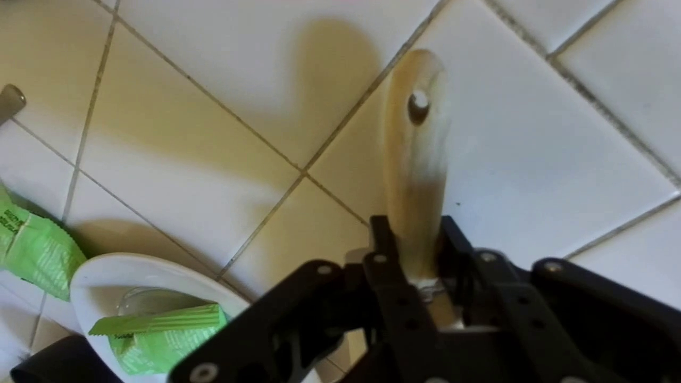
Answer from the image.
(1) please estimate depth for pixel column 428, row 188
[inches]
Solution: 5.8
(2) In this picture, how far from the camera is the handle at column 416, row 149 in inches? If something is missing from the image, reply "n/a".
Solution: 5.6
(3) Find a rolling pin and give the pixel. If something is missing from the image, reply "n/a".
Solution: n/a
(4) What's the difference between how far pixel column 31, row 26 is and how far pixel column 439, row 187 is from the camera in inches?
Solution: 2.1
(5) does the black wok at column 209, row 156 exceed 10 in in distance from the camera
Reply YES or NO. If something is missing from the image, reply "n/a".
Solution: n/a
